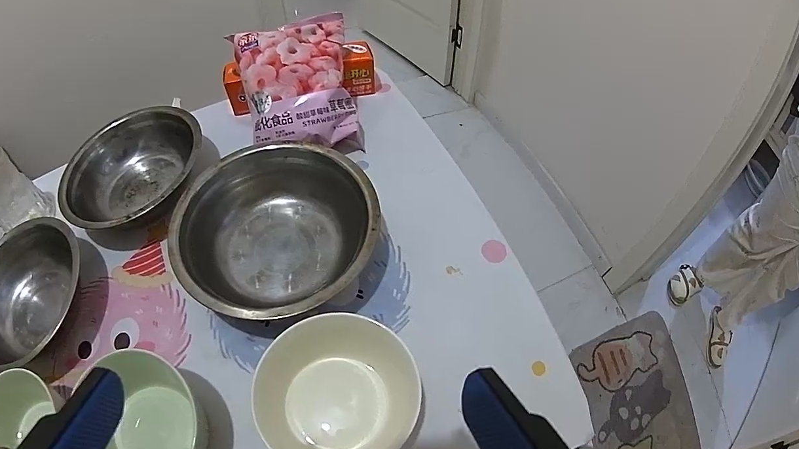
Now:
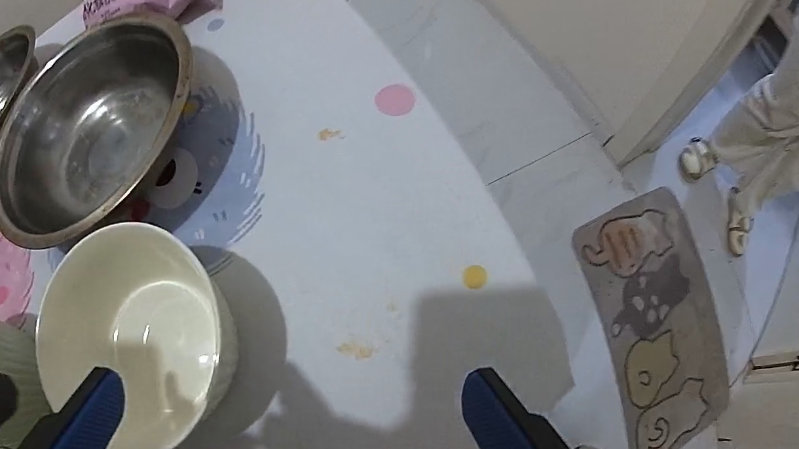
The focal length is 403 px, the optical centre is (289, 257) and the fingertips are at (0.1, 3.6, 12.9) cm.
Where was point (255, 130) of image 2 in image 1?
[402, 259]
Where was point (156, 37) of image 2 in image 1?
[341, 174]
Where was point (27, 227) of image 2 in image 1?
[213, 294]
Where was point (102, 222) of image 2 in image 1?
[319, 309]
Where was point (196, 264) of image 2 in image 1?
[407, 356]
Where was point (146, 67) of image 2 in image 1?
[316, 189]
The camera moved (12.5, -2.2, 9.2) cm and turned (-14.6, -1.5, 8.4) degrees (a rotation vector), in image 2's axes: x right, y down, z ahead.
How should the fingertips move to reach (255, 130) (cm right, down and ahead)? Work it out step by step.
In image 1: (402, 259)
Lens distortion: small
With the camera's turn undone = (402, 259) rotated by (14.6, 1.5, -8.4) degrees = (409, 136)
Parallax in x = 409 - 255 = 154 px
Pixels from centre = 409 - 289 = 120 px
Depth = (focal length · move right - pixels from centre · move ahead) / parallax = (403 · 12.5 - 120 · 9.2) / 154 = (5037.5 - 1104) / 154 = 3933.5 / 154 = 25.5 cm
Right of the camera ≈ -2.3 cm
Down from the camera ≈ -8.3 cm
Offset = (right, down, depth) - fingertips = (-2.3, -8.3, 25.5) - (0.1, 3.6, 12.9) = (-2.4, -11.9, 12.6) cm
Between the fingers? no
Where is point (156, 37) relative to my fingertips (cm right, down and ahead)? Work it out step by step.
In image 1: (341, 174)
Lens distortion: too large to triangulate
Depth ≈ 23.8 cm
Right of the camera ≈ -9.2 cm
Down from the camera ≈ -15.2 cm
Offset = (right, down, depth) - fingertips = (-9.2, -15.2, 23.8) - (0.1, 3.6, 12.9) = (-9.3, -18.8, 10.9) cm
Between the fingers? no
